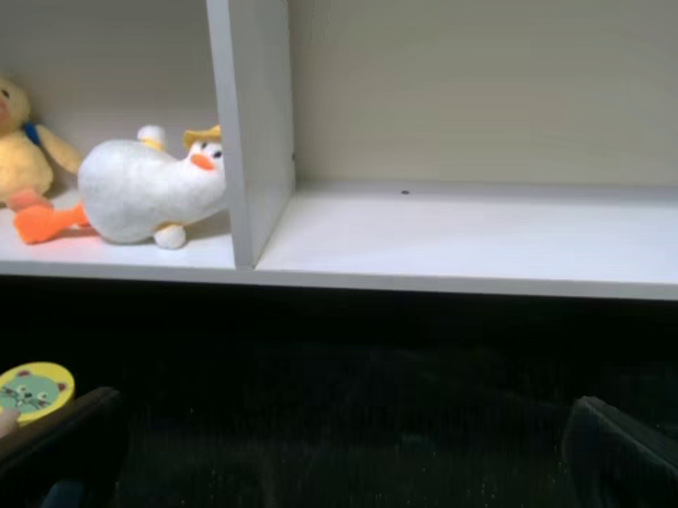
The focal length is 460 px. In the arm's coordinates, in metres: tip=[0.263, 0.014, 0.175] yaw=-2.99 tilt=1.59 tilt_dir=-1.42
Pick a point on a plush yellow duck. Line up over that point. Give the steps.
Plush yellow duck: at (2, 146)
Going straight down, the gripper lands: below the image
Offset right in the image ~ -0.299 m
Offset up in the image ~ 0.310 m
Image right, in the arm's axes = (cos(yaw), sin(yaw)) = (cos(-2.99), sin(-2.99)) = (-0.989, -0.151)
Image up, in the arm's axes = (-sin(yaw), cos(yaw)) = (0.151, -0.989)
Move = offset right * image right + offset up * image up = -0.299 * (-0.989, -0.151) + 0.310 * (0.151, -0.989) = (0.343, -0.261) m
Goal = tip + move = (0.263, 0.014) + (0.343, -0.261) = (0.606, -0.247) m
Length of the move = sqrt(0.343**2 + (-0.261)**2) = 0.431 m
Lined up before the move (within 0.02 m)? 0.431 >= 0.02, so no
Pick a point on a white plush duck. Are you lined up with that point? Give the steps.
White plush duck: at (153, 192)
Going straight down, the gripper lands: below the image
Offset right in the image ~ -0.140 m
Offset up in the image ~ 0.230 m
Image right, in the arm's axes = (cos(yaw), sin(yaw)) = (cos(-2.99), sin(-2.99)) = (-0.989, -0.151)
Image up, in the arm's axes = (-sin(yaw), cos(yaw)) = (0.151, -0.989)
Move = offset right * image right + offset up * image up = -0.140 * (-0.989, -0.151) + 0.230 * (0.151, -0.989) = (0.173, -0.206) m
Goal = tip + move = (0.263, 0.014) + (0.173, -0.206) = (0.436, -0.192) m
Length of the move = sqrt(0.173**2 + (-0.206)**2) = 0.269 m
Lined up (within 0.02 m)? 0.269 >= 0.02, so no
